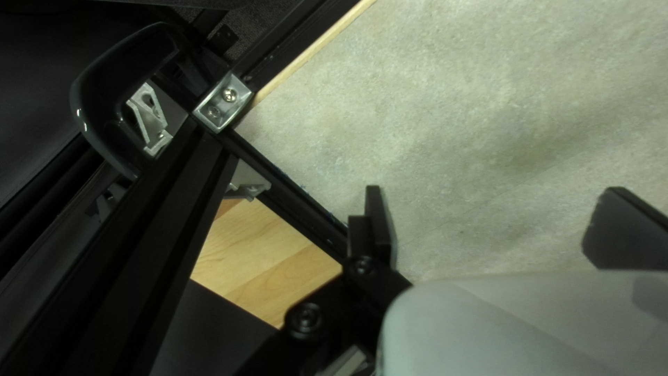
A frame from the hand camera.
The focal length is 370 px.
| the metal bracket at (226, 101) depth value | 23.0 cm |
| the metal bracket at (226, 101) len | 3.4 cm |
